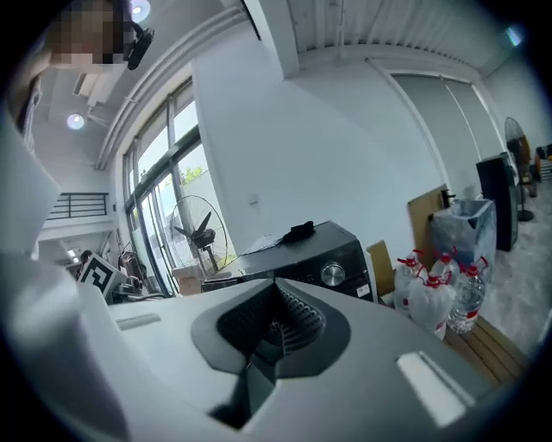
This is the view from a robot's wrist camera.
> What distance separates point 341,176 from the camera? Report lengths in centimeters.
102.6
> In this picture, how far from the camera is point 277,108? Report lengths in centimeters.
110.6
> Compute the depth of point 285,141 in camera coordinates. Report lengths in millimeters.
1119
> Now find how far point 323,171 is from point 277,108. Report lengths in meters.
0.817
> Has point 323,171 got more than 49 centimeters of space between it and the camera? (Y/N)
Y
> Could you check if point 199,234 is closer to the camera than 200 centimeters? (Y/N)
Y
